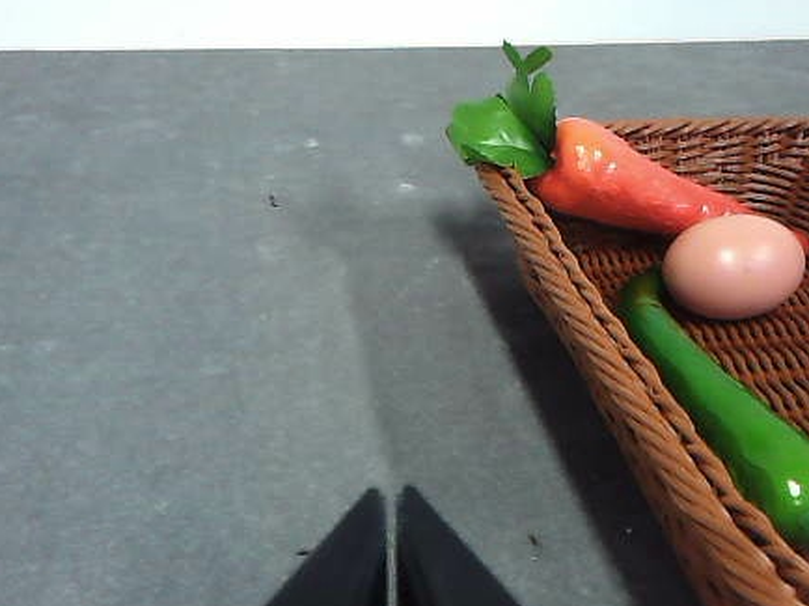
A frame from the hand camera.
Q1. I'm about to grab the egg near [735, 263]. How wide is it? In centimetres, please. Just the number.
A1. 5.6

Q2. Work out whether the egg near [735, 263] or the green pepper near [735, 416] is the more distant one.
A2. egg

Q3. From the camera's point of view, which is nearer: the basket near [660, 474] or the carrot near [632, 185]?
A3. basket

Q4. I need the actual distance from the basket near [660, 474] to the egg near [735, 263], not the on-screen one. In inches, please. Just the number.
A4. 6.2

